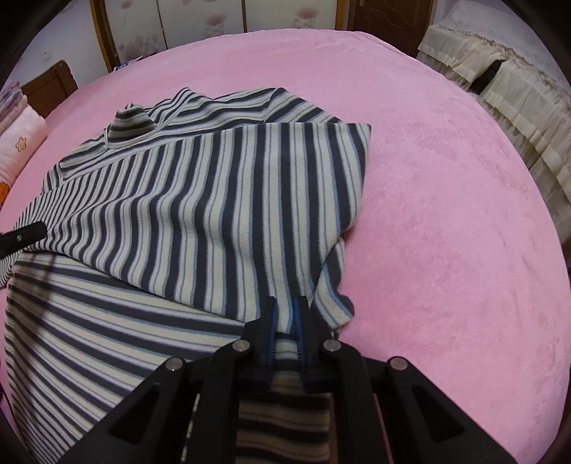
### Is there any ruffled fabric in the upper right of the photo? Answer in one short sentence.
Yes, there is pale ruffled fabric in the upper right.

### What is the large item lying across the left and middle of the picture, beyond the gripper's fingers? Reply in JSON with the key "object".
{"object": "striped garment"}

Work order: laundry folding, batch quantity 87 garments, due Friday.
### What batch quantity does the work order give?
87 garments

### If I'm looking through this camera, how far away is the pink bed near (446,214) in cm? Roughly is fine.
14

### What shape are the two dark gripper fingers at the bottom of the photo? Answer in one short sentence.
They are long and narrow, like straight bars.

